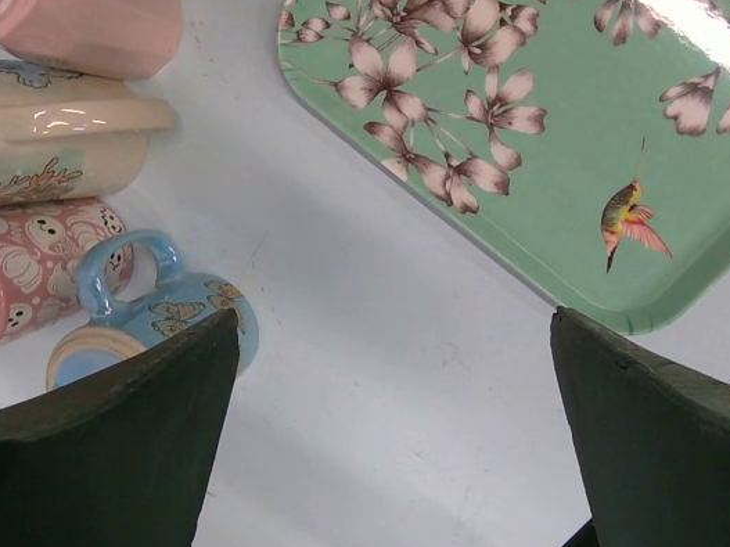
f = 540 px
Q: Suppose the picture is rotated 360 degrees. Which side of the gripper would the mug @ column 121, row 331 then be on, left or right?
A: left
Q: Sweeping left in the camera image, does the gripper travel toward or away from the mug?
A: toward
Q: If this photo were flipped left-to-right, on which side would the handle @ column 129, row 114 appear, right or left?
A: right
